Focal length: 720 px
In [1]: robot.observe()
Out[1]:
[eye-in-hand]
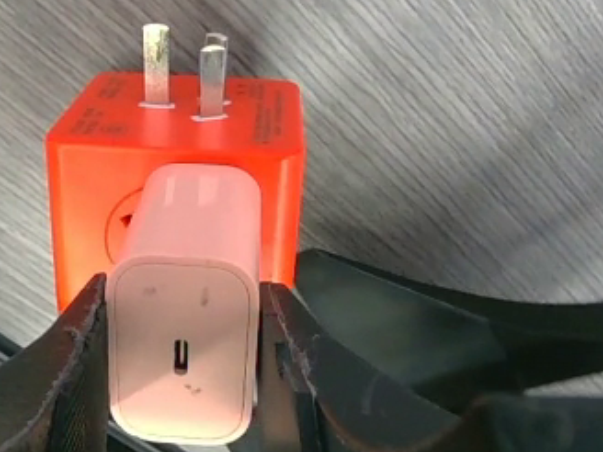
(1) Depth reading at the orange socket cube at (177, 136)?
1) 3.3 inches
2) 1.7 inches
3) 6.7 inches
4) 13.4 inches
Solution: 3)
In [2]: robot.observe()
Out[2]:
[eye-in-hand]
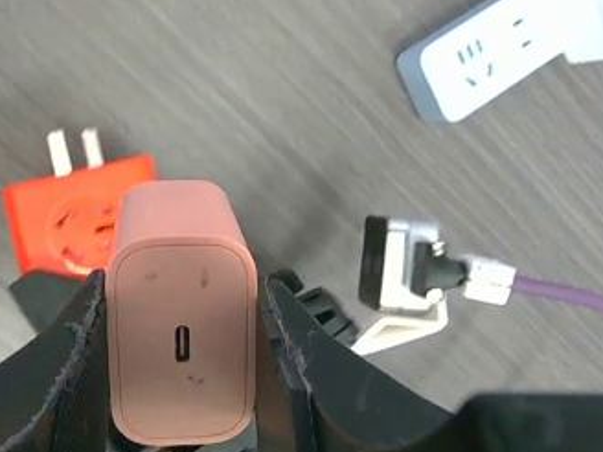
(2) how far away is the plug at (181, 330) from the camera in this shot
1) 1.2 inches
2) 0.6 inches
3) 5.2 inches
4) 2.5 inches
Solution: 3)
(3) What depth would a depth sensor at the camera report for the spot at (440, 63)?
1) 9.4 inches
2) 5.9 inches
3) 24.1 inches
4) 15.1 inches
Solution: 4)
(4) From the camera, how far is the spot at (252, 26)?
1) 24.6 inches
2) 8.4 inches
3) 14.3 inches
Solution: 3)
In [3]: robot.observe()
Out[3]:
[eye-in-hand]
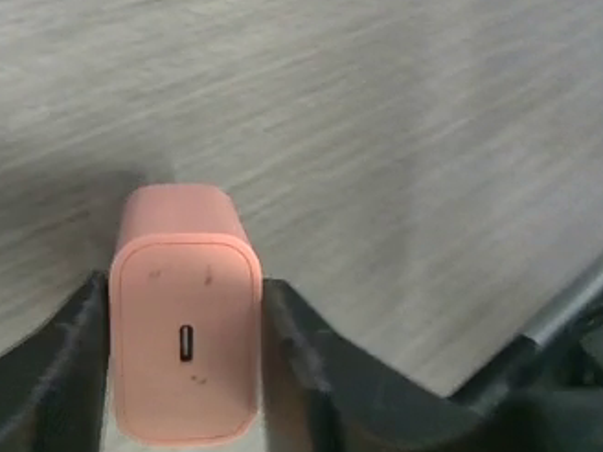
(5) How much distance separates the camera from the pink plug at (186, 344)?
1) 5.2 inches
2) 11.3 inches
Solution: 1)
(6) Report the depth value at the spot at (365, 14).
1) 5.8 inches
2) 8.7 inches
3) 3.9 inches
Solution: 2)
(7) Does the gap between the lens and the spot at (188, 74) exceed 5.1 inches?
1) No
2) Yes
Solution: 2)
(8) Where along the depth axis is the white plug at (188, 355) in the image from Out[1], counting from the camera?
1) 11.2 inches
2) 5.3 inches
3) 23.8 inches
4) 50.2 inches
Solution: 2)
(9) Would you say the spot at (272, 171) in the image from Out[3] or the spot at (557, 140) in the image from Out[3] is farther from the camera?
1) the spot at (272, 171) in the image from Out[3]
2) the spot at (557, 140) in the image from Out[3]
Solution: 2)
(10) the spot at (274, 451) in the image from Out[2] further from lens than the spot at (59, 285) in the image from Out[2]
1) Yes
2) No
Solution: 2)
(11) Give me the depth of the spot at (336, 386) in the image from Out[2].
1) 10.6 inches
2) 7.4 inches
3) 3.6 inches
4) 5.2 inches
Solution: 3)
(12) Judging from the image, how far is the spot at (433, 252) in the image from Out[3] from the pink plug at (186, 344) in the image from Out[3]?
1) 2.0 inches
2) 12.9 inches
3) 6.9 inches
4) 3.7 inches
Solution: 3)
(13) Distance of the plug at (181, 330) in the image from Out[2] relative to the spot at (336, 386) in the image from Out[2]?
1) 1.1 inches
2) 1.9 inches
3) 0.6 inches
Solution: 2)
